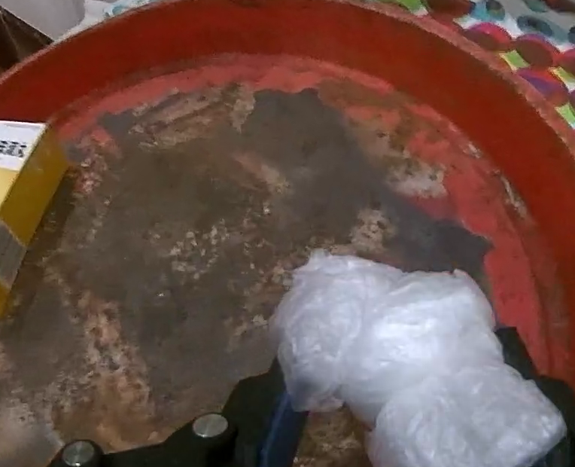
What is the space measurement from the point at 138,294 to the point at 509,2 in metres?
0.27

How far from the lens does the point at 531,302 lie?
5.90 inches

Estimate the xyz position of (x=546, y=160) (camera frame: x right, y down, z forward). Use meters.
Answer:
(0.096, -0.028, 0.152)

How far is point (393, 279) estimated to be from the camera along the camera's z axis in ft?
0.33

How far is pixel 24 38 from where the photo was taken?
144.1 centimetres

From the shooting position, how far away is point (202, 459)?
0.239 ft

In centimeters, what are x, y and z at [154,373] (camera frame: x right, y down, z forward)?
(-5.0, 5.0, 15.8)

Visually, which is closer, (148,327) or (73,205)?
(148,327)

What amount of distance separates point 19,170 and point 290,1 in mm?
153

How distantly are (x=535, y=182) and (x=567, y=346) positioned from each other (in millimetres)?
66

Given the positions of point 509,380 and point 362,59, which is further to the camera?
point 362,59

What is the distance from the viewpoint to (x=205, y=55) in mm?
244

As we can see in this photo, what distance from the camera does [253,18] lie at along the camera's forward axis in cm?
22.6

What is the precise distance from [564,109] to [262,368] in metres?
0.19

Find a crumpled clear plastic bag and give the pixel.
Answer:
(409, 371)

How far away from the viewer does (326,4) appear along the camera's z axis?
0.21 meters

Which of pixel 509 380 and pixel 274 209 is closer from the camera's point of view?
pixel 509 380

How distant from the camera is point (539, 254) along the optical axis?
158 mm
